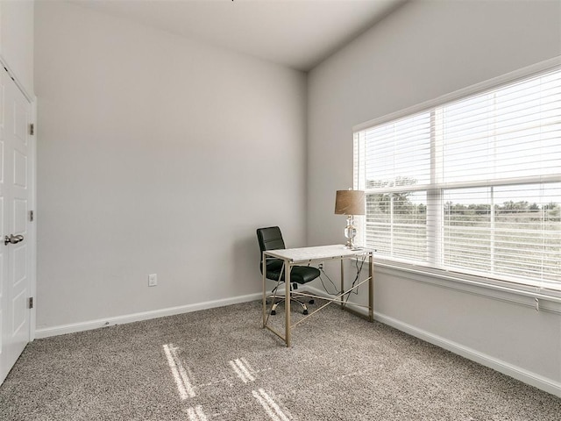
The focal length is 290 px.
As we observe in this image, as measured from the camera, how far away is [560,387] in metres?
1.73

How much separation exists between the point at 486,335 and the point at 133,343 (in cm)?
275

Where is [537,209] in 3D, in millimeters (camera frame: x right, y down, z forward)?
(1646, -8, 1847)

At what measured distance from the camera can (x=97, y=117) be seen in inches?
108

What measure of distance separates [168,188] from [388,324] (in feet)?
8.58

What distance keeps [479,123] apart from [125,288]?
11.2 ft

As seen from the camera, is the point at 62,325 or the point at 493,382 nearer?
the point at 493,382

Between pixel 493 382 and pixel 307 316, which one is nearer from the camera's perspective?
pixel 493 382

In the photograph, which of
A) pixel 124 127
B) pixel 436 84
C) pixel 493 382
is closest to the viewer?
pixel 493 382

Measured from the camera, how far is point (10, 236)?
1.94 m

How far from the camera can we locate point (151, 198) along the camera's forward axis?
117 inches

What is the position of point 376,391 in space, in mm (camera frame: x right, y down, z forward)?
(597, 1126, 1795)

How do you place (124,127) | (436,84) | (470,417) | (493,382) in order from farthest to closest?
1. (124,127)
2. (436,84)
3. (493,382)
4. (470,417)

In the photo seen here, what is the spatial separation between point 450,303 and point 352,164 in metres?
1.67

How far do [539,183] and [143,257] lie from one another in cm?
331

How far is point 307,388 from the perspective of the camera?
6.00 feet

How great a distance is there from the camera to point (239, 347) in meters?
2.36

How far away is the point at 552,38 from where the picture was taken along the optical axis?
1.76 meters

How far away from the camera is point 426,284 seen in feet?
8.16

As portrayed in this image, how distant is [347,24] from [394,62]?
2.16 ft

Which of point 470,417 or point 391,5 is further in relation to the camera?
point 391,5

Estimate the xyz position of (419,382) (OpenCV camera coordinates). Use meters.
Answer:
(0.91, 1.12, 1.88)

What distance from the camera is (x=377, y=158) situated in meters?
3.02
